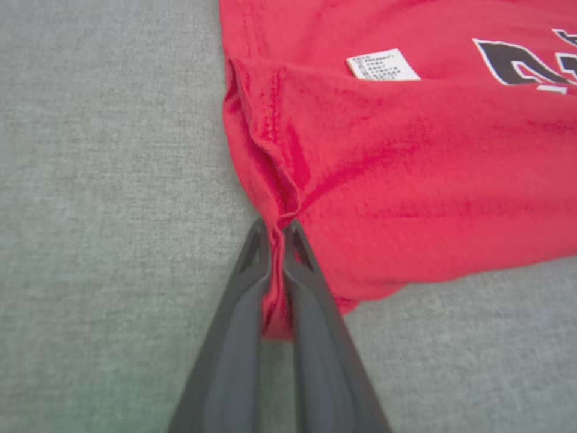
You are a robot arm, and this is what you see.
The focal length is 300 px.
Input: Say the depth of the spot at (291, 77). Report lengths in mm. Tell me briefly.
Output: About 121 millimeters from the camera.
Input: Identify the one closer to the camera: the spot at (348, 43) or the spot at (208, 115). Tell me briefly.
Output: The nearer one is the spot at (208, 115).
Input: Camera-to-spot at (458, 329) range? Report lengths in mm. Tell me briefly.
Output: Around 97 millimeters.
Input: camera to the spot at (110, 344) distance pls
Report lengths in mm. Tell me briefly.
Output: Roughly 83 millimeters from the viewpoint.
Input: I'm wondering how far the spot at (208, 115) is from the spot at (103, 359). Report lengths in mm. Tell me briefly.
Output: Best guess: 91 millimeters.
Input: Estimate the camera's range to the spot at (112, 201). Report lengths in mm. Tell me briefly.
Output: Approximately 99 millimeters.
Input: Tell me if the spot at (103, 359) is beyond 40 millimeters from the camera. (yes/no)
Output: yes
